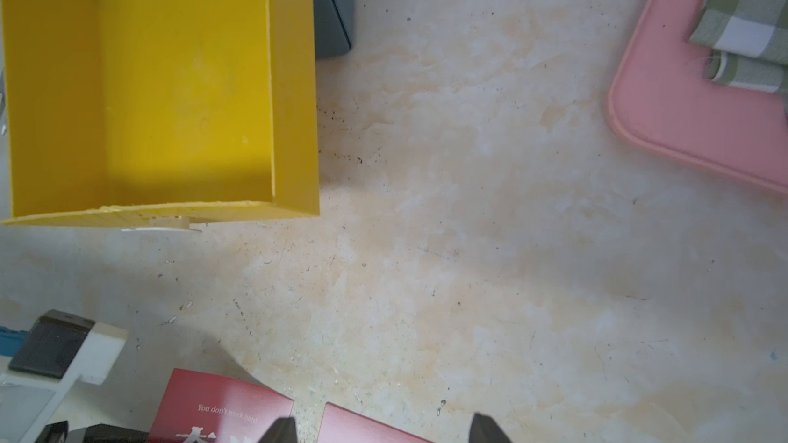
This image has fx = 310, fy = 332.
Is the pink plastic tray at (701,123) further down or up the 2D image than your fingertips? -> Up
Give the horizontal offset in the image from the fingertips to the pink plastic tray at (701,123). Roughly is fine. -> 213 millimeters to the right
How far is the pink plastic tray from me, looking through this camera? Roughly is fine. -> 214 millimeters
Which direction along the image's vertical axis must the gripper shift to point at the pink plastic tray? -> Up
